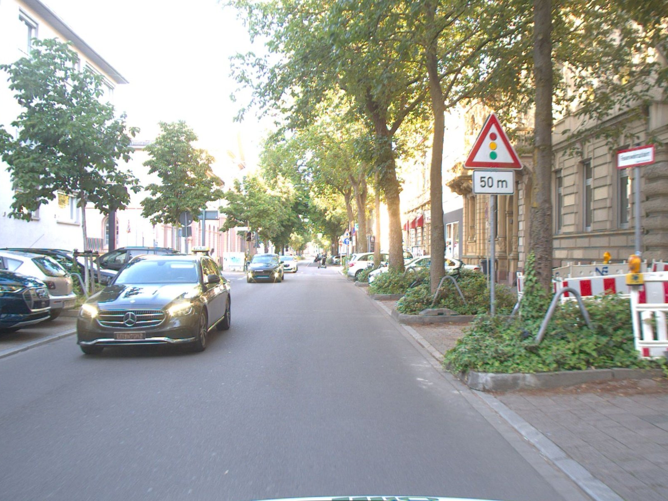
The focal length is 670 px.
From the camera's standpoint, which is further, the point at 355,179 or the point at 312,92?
the point at 355,179

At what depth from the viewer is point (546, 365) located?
300 inches

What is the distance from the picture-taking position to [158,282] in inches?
441

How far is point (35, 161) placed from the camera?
15.9 metres

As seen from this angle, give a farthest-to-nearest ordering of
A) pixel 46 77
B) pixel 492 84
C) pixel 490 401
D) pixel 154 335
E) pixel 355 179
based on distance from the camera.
pixel 355 179
pixel 46 77
pixel 492 84
pixel 154 335
pixel 490 401

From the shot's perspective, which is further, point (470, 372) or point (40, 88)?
point (40, 88)

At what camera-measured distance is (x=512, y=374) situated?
7.48m

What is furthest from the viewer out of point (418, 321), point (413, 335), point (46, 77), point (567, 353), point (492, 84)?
point (46, 77)

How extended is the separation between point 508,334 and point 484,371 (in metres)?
0.89

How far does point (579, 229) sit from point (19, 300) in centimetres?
1660

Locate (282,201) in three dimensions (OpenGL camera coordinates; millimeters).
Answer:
(-5900, 5377, -77551)

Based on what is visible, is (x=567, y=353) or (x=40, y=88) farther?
(x=40, y=88)

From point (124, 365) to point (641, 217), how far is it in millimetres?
13554

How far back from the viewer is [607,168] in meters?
19.3

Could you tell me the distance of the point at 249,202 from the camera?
57.1m

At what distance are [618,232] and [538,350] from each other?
1207 cm

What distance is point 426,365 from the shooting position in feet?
30.7

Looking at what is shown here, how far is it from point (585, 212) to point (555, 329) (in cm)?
1428

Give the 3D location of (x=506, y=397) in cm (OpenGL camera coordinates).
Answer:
(186, -151, -722)

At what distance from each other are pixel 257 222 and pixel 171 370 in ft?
164

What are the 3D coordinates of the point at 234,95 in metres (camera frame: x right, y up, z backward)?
(-2.44, 3.64, -16.64)

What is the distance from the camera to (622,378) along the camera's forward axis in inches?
295

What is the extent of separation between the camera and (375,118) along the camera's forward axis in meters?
23.7
